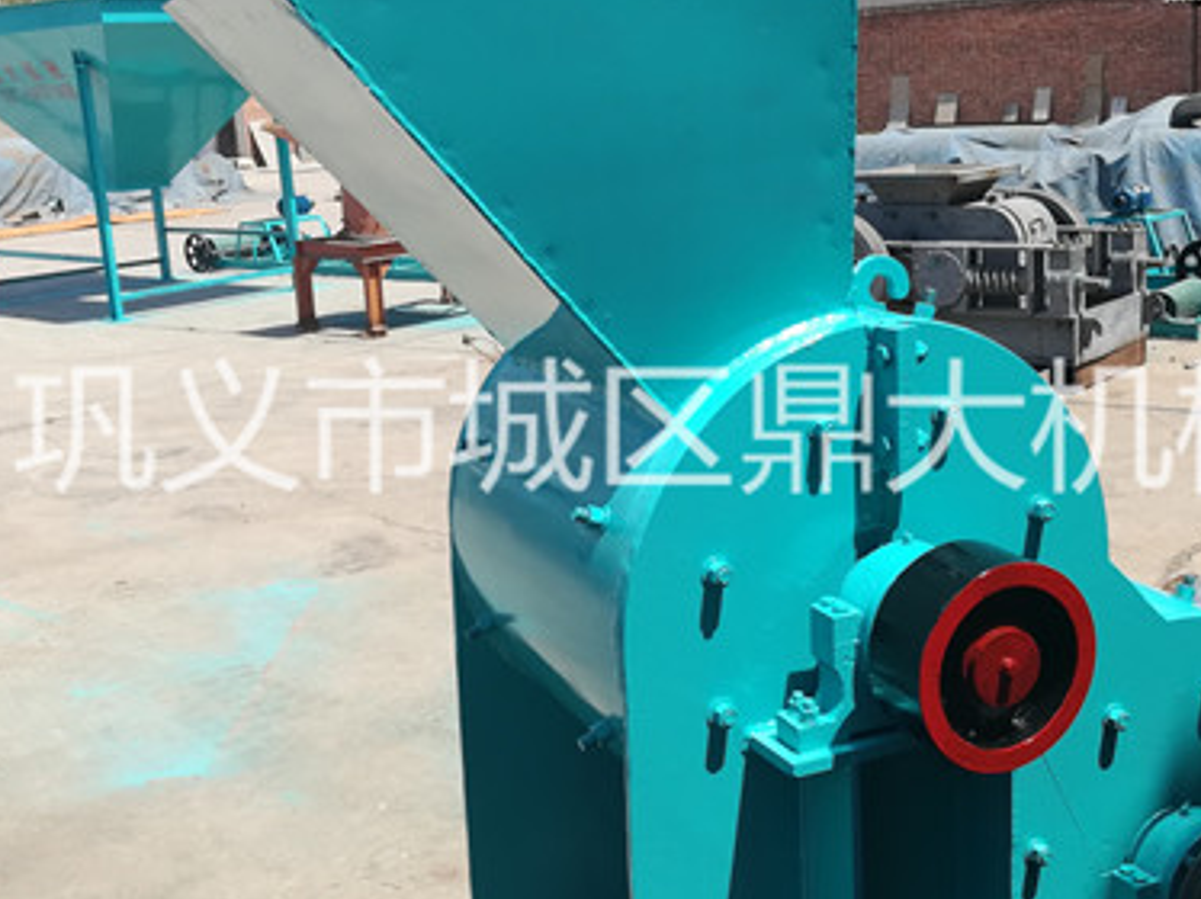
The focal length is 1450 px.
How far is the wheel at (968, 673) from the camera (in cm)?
163.8
